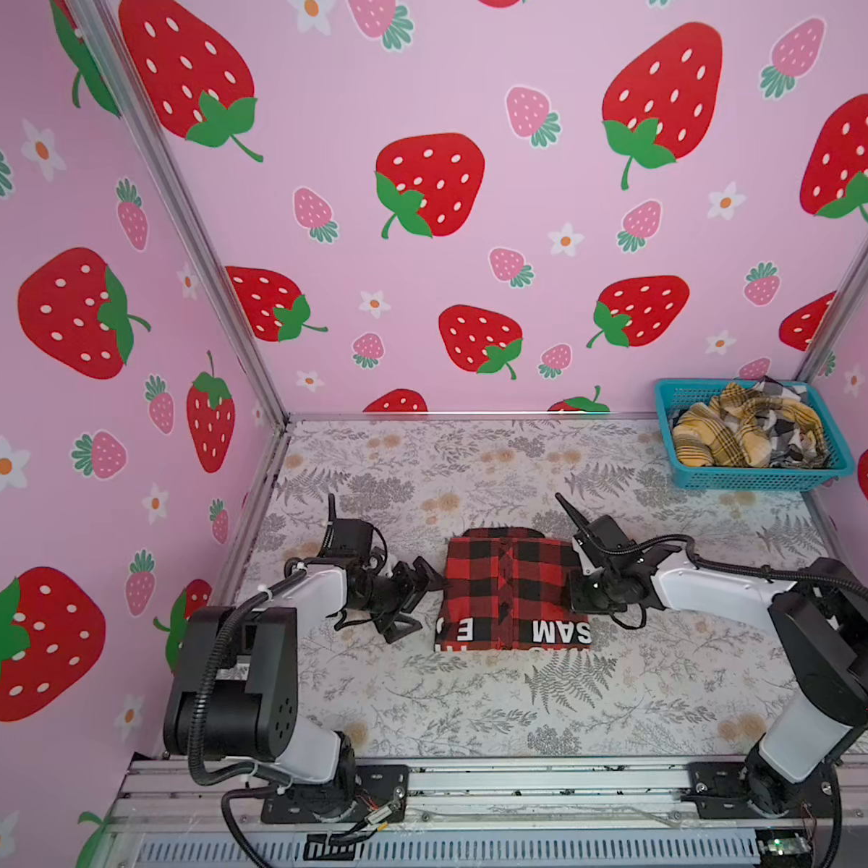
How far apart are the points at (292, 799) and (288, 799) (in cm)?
0.7
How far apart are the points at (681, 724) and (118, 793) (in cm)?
83.4
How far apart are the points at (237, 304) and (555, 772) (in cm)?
100.4
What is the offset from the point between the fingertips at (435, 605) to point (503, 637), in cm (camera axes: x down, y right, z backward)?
3.9, 11.7, 4.9
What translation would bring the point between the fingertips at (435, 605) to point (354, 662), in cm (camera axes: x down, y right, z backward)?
8.7, -13.3, 2.5
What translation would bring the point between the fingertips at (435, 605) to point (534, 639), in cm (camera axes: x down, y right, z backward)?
4.1, 16.7, 4.8
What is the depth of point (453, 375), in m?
1.18
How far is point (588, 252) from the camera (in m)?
0.97
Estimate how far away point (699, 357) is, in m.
1.16
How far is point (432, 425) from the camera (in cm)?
122.0
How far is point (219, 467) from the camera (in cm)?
102.7
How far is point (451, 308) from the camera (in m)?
1.07
